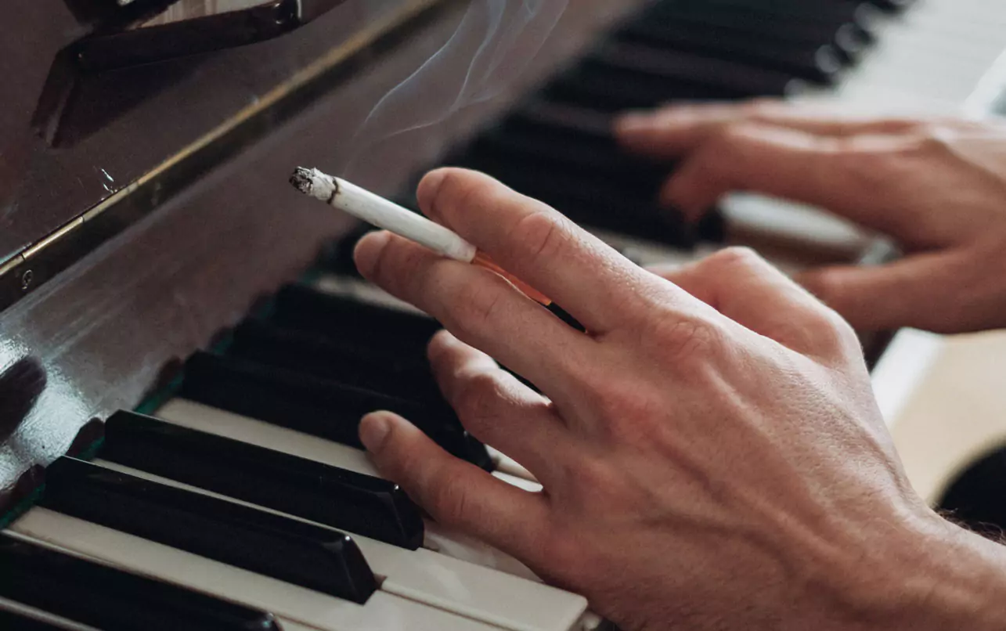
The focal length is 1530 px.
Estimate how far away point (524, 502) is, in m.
0.40
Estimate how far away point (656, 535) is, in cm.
39.5
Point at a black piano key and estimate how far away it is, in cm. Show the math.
Position in the image: (211, 529)
Endpoints: (45, 478), (374, 581)
Size in pixels = √((374 − 45)² + (581 − 478)²) = 345 px
Physical size ≈ 8.8 cm
Depth = focal length × physical size / size in pixels = 1530 × 8.8 / 345 = 39.0 cm
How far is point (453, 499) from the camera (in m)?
0.40
